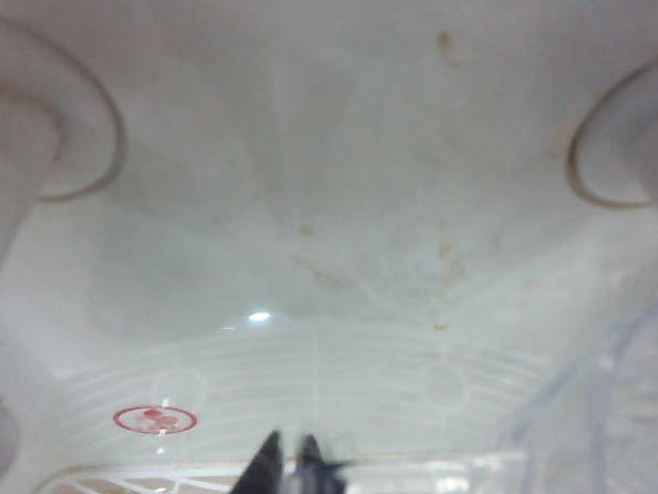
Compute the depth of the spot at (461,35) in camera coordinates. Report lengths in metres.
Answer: 0.067 m
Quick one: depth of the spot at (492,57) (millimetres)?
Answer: 69 mm
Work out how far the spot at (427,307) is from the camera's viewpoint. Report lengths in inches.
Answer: 4.7 in
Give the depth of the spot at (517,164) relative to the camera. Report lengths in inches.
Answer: 3.3 in
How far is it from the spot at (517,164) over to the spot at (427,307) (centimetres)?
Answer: 4.5 cm
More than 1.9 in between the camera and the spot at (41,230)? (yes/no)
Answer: Yes
